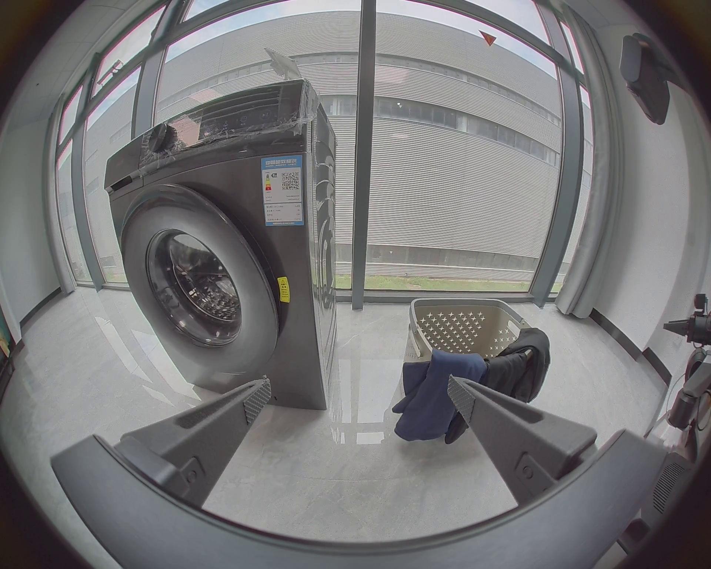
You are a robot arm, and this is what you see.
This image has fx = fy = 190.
**Question:** Is it the case that the spot at pixel 409,381 lies farther from the camera than the spot at pixel 401,381? Write 1 for yes and 0 for no.
**Answer:** 0

**Question:** Is it the case that the spot at pixel 419,289 lies farther from the camera than the spot at pixel 325,218? Write 1 for yes and 0 for no.
**Answer:** 1

**Question:** Is it the case that the spot at pixel 377,391 lies farther from the camera than the spot at pixel 518,234? Write 1 for yes and 0 for no.
**Answer:** 0

